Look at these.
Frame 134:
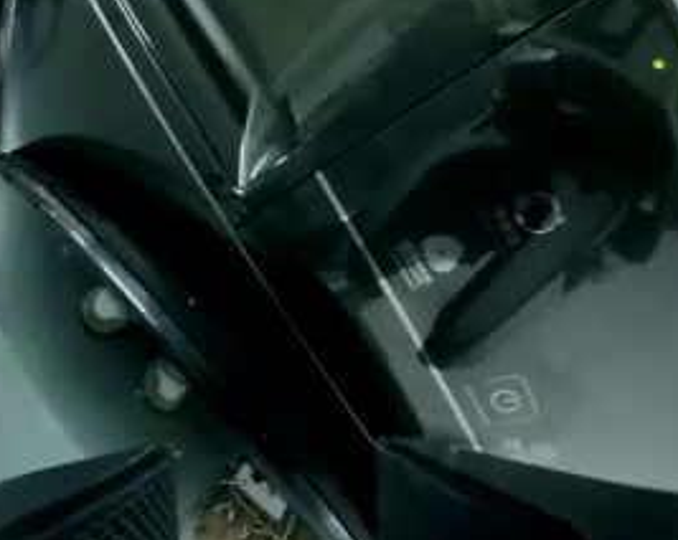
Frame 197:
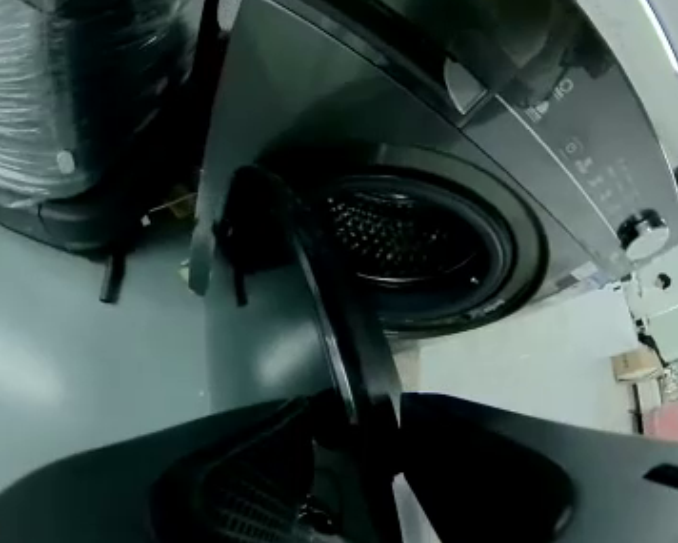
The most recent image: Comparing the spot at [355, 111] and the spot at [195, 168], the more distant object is the spot at [195, 168].
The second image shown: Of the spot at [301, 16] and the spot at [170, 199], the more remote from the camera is the spot at [170, 199].
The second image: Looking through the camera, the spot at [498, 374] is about 168.8 cm away.
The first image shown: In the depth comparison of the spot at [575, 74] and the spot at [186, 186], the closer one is the spot at [575, 74].
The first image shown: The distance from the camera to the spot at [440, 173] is 9.5 cm.
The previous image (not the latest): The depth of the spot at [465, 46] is 7.9 cm.
